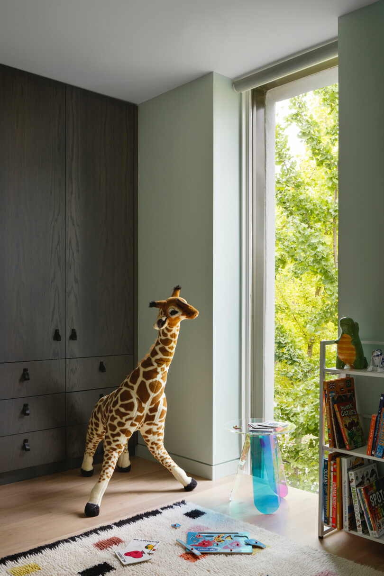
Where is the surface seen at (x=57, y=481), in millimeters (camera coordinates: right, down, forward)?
(-796, 1144, 2975)

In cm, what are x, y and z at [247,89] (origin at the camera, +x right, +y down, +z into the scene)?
(34, -122, 309)

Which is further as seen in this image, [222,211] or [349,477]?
[222,211]

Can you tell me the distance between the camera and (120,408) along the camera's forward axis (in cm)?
269

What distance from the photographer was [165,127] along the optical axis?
11.1ft

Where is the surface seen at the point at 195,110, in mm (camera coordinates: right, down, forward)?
(19, -1122, 3182)

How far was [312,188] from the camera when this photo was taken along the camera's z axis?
2.93 meters

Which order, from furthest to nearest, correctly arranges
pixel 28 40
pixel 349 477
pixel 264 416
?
pixel 264 416
pixel 28 40
pixel 349 477

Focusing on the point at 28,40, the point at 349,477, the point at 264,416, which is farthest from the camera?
the point at 264,416

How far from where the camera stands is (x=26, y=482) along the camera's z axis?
298 centimetres

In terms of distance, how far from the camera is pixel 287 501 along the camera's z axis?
266 centimetres

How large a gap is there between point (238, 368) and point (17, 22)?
2.26 meters

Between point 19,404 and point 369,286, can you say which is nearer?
point 369,286

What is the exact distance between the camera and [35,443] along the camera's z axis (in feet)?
9.95

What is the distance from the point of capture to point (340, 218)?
96.5 inches

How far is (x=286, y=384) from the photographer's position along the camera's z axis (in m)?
3.11

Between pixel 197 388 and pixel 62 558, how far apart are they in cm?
131

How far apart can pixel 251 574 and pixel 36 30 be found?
2685 mm

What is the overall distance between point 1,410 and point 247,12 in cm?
248

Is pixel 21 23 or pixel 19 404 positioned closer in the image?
pixel 21 23

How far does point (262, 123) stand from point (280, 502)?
225 centimetres

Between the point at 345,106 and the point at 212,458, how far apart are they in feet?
6.81

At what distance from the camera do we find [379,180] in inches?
90.7
